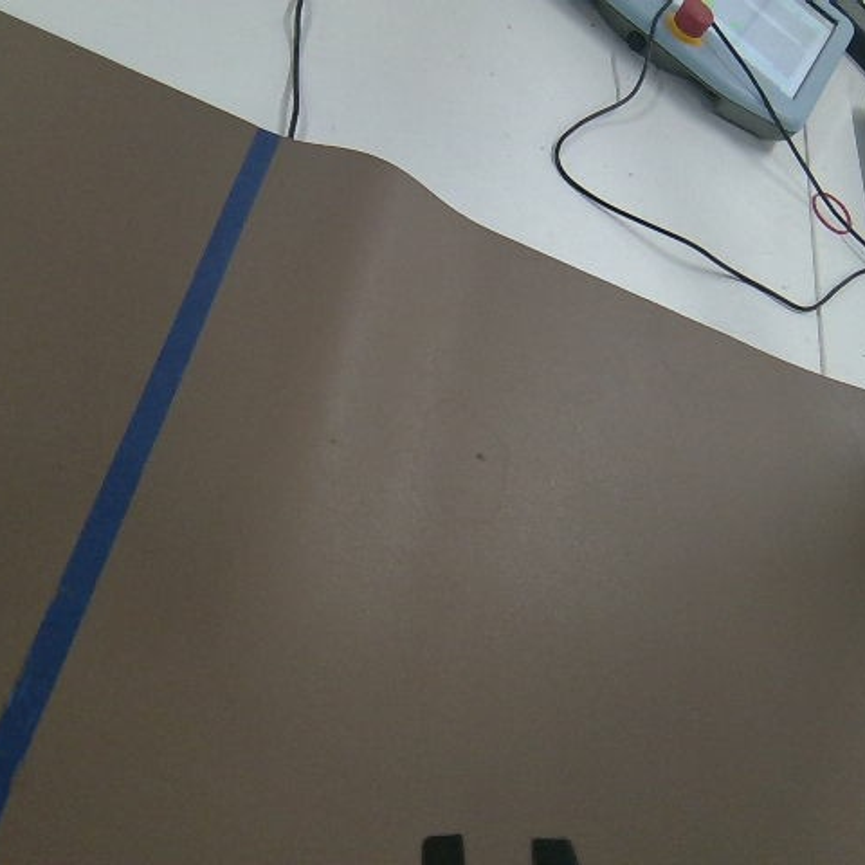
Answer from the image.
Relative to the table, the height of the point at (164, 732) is 0.0 cm.
